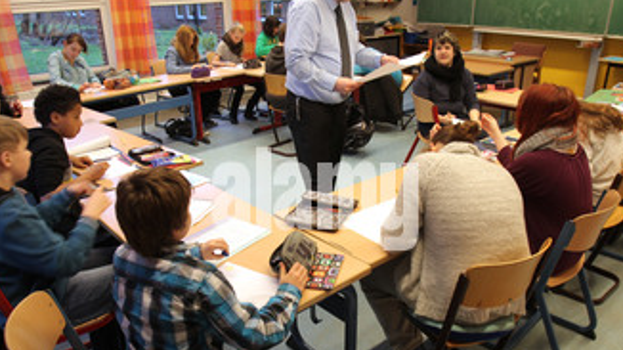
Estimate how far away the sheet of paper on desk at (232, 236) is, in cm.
195.8
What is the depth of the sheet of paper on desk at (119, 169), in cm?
267.4
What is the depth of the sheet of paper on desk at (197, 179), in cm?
244.5
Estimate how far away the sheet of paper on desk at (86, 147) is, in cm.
293.3
